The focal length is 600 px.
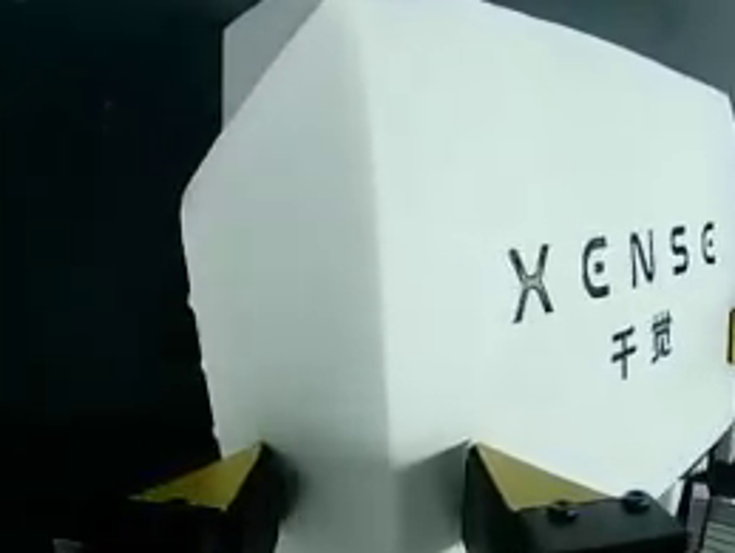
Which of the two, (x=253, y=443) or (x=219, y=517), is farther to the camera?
(x=253, y=443)

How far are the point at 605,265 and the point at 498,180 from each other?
0.049 metres

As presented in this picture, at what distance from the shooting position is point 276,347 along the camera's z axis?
11.2cm

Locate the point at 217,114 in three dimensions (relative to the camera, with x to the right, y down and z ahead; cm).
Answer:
(-3.2, -3.4, 12.2)

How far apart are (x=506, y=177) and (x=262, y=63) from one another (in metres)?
0.053

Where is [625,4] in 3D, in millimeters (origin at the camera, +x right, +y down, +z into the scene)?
(116, -120, 229)

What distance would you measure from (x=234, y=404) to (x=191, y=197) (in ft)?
0.143

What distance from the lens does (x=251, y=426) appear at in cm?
11.9

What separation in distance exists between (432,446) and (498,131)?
0.209 ft

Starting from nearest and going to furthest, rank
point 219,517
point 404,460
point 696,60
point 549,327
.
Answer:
1. point 219,517
2. point 404,460
3. point 549,327
4. point 696,60

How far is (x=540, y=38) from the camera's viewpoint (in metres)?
0.123

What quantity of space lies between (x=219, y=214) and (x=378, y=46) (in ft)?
0.144

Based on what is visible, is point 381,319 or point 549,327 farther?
point 549,327

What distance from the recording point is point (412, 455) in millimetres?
109

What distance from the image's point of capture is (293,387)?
112 mm

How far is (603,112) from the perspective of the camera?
13.9 cm

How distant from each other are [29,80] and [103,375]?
0.196 ft

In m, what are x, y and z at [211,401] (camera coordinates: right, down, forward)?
(-0.034, 0.027, 0.124)

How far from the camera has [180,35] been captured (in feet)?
0.377

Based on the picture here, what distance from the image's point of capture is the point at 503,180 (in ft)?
0.385

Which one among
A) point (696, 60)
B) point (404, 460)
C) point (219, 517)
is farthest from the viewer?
point (696, 60)

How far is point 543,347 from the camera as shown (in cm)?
13.2

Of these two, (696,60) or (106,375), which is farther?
(696,60)
